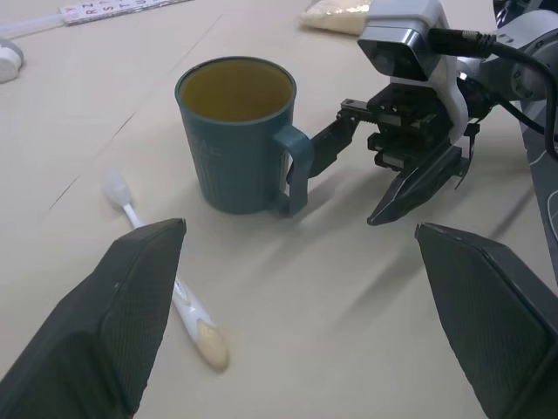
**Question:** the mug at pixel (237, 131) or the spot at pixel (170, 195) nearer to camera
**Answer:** mug at pixel (237, 131)

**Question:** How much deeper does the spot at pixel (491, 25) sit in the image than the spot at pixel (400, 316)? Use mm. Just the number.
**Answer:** 261

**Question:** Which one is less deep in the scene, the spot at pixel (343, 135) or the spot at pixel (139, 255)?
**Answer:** spot at pixel (139, 255)

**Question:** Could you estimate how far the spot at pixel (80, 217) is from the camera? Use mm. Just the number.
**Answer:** 271

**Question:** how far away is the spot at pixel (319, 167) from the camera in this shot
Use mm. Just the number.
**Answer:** 265

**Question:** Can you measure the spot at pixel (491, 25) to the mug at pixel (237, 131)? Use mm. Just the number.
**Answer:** 477

